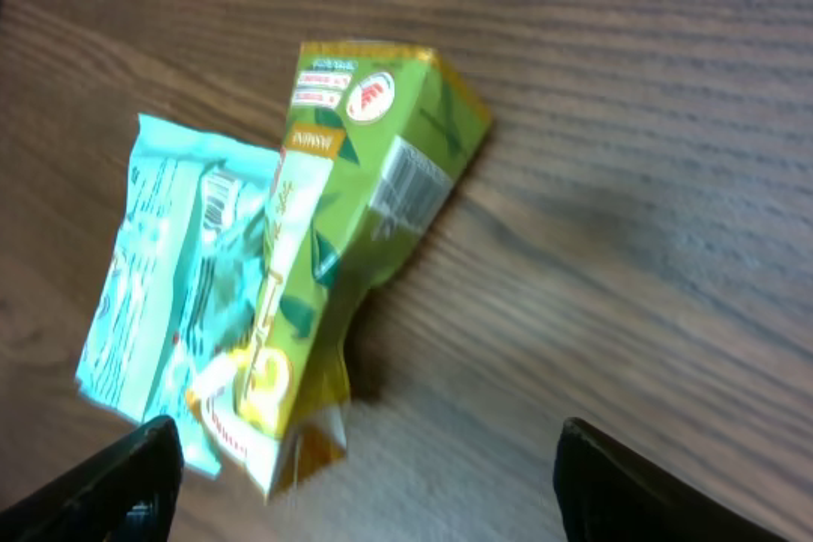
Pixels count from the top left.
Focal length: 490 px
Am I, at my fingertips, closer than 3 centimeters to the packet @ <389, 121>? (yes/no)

No.

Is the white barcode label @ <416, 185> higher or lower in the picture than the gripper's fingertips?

Higher.

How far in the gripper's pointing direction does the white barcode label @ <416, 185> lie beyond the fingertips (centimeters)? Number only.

6.1

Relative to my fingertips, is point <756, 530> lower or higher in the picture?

Lower.

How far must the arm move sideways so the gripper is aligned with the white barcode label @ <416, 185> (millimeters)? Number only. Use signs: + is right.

14

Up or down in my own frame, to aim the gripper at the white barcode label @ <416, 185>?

up

